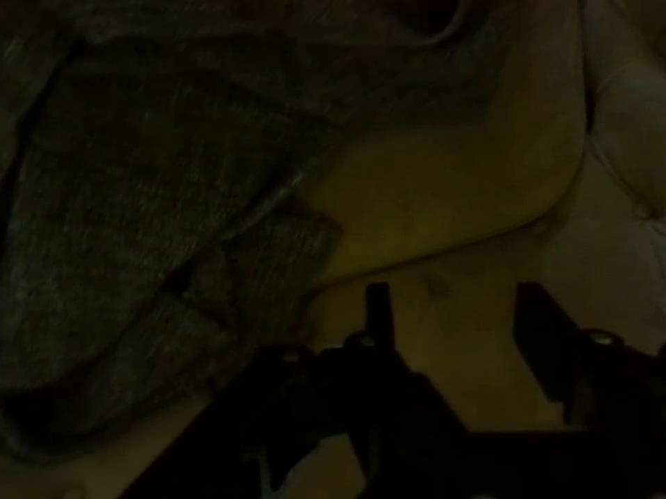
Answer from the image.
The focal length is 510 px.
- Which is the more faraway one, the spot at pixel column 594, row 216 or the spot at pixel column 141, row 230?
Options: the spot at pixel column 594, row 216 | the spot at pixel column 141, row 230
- the spot at pixel column 594, row 216
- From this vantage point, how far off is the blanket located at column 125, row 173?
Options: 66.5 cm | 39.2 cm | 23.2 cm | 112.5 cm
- 39.2 cm
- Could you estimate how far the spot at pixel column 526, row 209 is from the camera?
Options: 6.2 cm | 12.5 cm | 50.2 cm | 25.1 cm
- 50.2 cm
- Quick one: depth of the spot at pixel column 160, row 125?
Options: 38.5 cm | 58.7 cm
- 38.5 cm
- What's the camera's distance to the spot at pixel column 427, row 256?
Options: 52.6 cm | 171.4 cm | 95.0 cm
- 52.6 cm
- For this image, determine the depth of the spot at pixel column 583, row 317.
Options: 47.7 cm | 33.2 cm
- 47.7 cm
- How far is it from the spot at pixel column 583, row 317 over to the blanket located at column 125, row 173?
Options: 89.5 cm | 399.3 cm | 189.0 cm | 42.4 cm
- 42.4 cm
